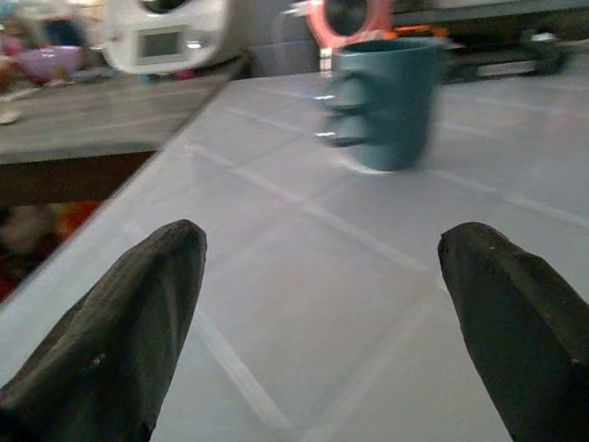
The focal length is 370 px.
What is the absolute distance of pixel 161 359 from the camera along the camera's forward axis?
0.07m

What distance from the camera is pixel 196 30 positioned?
77.2 centimetres

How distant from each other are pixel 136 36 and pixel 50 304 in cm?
77.7

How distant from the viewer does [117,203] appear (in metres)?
0.29

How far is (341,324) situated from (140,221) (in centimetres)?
17.0

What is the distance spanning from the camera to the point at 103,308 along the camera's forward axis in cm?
6.2

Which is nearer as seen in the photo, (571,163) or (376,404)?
(376,404)

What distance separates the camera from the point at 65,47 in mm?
940

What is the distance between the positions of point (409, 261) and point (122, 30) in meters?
0.87

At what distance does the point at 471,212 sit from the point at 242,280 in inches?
5.67

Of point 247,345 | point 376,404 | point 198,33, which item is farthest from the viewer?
point 198,33

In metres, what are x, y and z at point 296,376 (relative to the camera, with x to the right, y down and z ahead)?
(0.002, 0.061, 0.141)

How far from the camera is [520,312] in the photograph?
0.07m

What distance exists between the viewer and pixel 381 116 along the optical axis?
0.26 metres

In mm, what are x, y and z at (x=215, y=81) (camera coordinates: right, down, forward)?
(-144, -259, 710)

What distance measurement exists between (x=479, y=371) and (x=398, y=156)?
0.697 ft

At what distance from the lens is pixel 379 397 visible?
0.13 meters

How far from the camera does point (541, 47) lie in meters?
0.50

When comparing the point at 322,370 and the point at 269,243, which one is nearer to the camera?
the point at 322,370

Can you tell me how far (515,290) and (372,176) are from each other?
219 millimetres

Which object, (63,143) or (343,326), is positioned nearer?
(343,326)

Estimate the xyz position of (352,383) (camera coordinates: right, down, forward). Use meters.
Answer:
(0.023, 0.061, 0.135)

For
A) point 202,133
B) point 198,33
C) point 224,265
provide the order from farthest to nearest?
point 198,33 → point 202,133 → point 224,265
